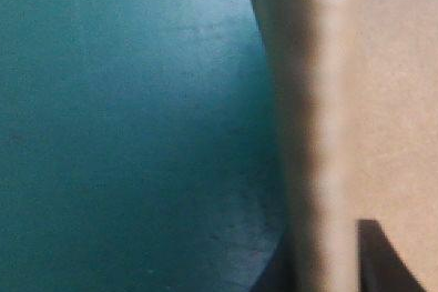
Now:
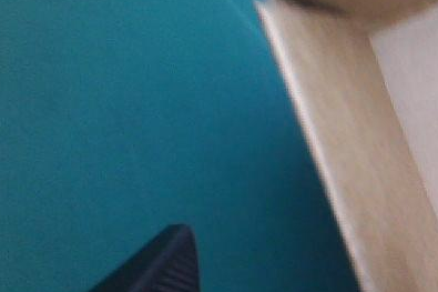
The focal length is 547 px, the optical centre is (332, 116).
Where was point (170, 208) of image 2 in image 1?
[93, 53]
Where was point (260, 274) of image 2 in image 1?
[183, 128]
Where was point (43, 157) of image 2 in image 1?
out of view
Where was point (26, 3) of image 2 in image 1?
out of view
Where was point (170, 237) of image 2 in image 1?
on the gripper
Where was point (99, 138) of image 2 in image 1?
out of view
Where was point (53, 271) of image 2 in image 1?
out of view
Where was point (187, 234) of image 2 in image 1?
on the gripper
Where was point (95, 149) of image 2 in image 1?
out of view
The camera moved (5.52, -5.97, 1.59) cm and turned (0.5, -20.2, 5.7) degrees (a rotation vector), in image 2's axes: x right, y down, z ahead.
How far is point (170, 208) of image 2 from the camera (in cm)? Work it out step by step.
Match in image 1: (93, 53)
Lens distortion: small
Without the rotation = (93, 53) rotated by (-0.5, 20.2, -5.7) degrees = (295, 76)
Parallax in y = 76 - 208 = -132 px
Pixels from centre = 76 - 116 = -40 px
Depth = (focal length × move down - pixels from centre × move ahead) / parallax = (547 × (-5.97) - (-40) × 1.59) / (-132) = (-3265.59 - (-63.6)) / (-132) = -3201.99 / (-132) = 24.3 cm
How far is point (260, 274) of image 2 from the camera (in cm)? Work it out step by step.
Match in image 1: (183, 128)
Lens distortion: small
Without the rotation = (183, 128) rotated by (-0.5, 20.2, -5.7) degrees = (381, 137)
Parallax in y = 137 - 274 = -137 px
Pixels from centre = 137 - 116 = 21 px
Depth = (focal length × move down - pixels from centre × move ahead) / parallax = (547 × (-5.97) - 21 × 1.59) / (-137) = (-3265.59 - 33.39) / (-137) = -3298.98 / (-137) = 24.1 cm
